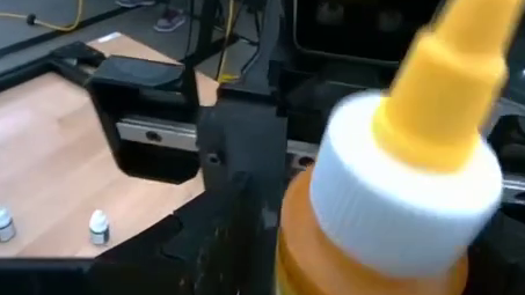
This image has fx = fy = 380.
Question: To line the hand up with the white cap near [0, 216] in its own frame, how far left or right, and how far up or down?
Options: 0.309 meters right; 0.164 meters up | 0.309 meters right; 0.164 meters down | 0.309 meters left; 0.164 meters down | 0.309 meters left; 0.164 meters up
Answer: 0.309 meters left; 0.164 meters down

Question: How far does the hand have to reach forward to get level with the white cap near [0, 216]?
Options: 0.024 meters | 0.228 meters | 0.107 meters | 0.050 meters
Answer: 0.228 meters

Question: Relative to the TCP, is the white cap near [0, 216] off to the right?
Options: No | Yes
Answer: No

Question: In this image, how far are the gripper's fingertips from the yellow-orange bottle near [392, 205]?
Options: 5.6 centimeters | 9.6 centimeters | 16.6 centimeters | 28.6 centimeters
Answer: 5.6 centimeters

